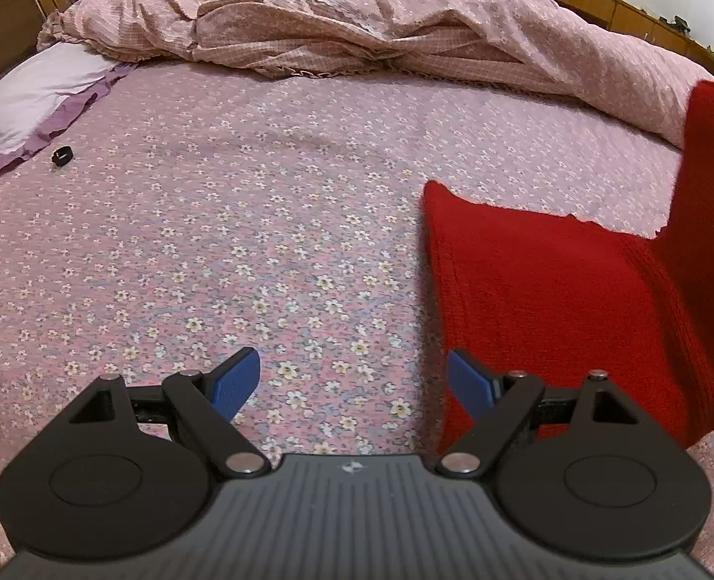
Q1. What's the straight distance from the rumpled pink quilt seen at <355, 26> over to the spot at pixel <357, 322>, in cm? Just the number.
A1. 42.9

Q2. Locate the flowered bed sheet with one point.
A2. <208, 235>

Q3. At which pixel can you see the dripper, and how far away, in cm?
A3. dripper not visible

